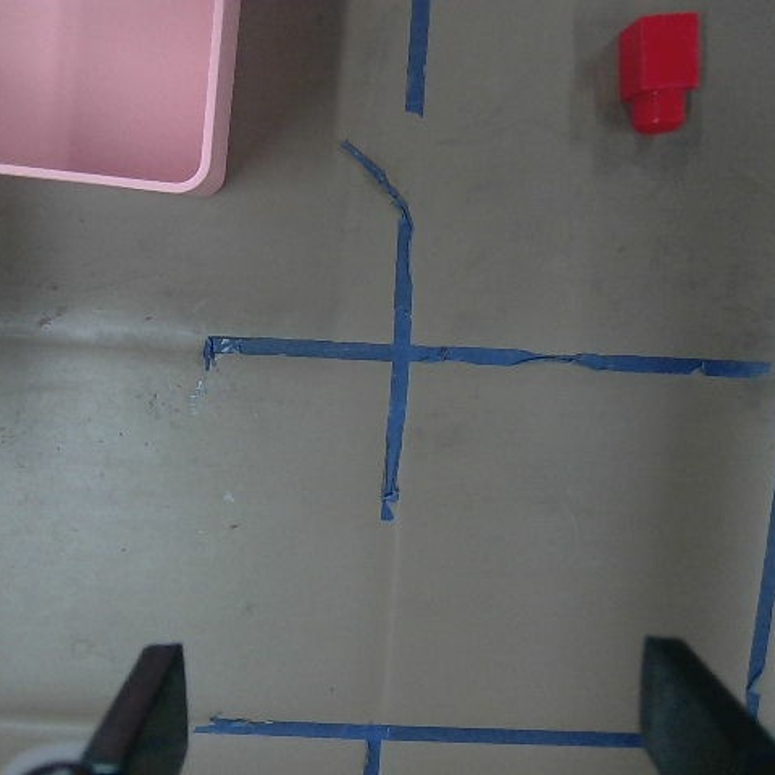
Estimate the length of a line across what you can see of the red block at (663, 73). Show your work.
Physical span ~ 3.9 cm
Edge pixels: (620, 73), (698, 73)
Apparent span = 698 - 620 = 78 px
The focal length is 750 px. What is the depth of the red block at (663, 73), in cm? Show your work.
Depth = focal length * physical span / apparent span = 750 * 3.9 / 78 = 37.5 cm
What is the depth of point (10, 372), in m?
0.437
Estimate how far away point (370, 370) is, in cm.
44.2
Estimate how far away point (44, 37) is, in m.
0.408
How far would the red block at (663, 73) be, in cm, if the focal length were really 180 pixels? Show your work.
Depth = focal length * physical span / apparent span = 180 * 3.9 / 78 = 9.0 cm
